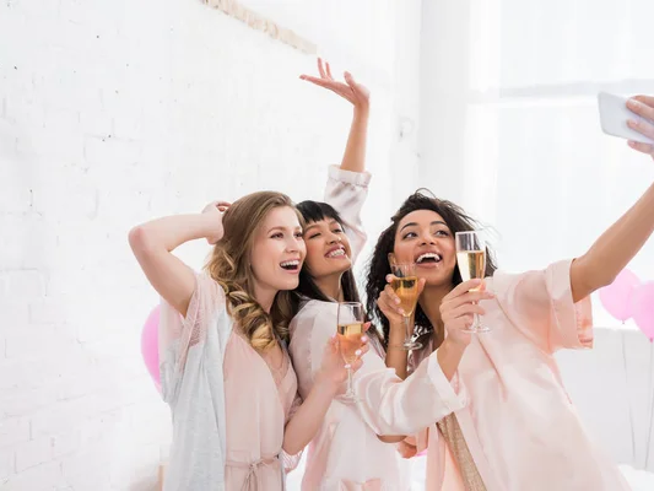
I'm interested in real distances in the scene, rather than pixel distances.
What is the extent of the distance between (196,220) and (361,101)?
34.4 inches

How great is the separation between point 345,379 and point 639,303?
8.33 feet

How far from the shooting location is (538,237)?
15.3 ft

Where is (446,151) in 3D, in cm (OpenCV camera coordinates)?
(87, -68, 504)

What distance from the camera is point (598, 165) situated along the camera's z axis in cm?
452

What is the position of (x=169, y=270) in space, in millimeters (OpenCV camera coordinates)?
(-350, 56, 1551)

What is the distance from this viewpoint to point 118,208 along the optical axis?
2275mm

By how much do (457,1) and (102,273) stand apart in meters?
3.72

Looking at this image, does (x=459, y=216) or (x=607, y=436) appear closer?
(x=459, y=216)

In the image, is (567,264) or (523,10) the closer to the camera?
(567,264)

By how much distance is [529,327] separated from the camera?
166cm

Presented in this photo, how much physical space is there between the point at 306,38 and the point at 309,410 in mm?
2335

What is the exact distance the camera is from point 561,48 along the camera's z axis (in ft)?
15.2

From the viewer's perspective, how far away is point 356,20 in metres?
4.14

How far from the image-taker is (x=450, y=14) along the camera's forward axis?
5012 millimetres

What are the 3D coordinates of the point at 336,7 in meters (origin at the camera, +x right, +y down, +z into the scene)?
(0.06, -1.33, 3.88)

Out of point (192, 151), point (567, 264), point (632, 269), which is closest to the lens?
point (567, 264)

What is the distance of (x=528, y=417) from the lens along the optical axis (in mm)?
1562

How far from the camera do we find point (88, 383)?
2151mm

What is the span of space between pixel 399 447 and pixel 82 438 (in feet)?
3.18

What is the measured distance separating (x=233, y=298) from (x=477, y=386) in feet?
2.10

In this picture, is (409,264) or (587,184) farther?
(587,184)

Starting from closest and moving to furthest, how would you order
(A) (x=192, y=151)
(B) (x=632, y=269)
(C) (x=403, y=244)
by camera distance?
(C) (x=403, y=244) → (A) (x=192, y=151) → (B) (x=632, y=269)
